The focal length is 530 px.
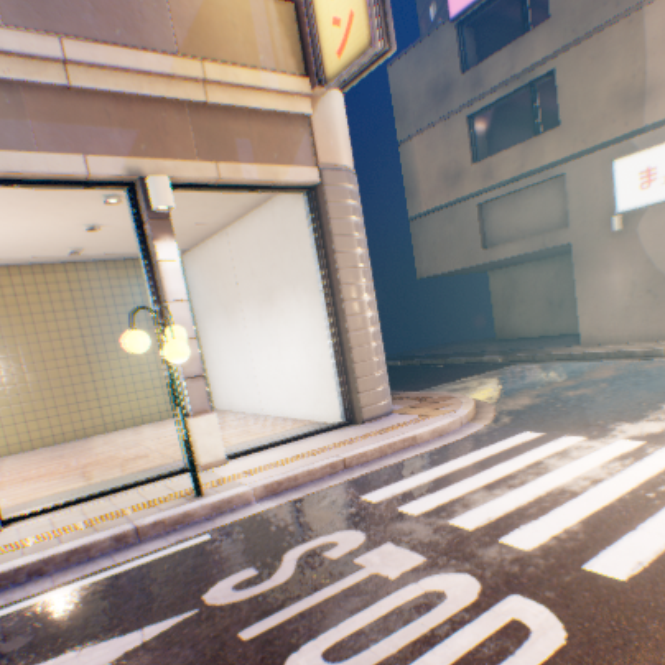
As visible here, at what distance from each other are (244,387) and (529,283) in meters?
15.0

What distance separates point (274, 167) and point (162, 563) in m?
6.31

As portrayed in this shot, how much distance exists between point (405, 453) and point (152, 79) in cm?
629

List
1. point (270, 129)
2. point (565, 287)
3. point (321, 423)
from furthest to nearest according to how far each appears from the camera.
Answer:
point (565, 287) > point (321, 423) > point (270, 129)

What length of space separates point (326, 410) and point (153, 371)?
6.68 metres

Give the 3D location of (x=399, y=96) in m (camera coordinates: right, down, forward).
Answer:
(2.84, -9.25, 22.56)

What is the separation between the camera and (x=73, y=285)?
47.3 feet

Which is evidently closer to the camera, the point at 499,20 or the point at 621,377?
the point at 621,377

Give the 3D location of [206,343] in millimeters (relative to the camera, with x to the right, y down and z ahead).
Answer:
(-3507, 436, 15746)

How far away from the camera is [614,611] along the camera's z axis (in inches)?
116

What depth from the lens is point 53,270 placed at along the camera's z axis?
14232mm

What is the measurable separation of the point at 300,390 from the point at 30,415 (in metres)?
7.05

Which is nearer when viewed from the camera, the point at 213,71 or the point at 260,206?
the point at 213,71

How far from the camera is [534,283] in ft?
75.6

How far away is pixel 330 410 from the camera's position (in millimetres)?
10305

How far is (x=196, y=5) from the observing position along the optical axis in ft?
27.9

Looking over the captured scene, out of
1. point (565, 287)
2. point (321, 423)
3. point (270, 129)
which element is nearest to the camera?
point (270, 129)

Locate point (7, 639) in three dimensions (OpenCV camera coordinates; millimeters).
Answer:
(-2586, 2484, 4254)

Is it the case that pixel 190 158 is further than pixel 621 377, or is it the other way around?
pixel 621 377

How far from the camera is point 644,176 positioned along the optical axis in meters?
14.1

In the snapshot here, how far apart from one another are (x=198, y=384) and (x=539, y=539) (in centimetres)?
559

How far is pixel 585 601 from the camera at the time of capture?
10.2 ft

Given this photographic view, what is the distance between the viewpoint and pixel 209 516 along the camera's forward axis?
6.33m
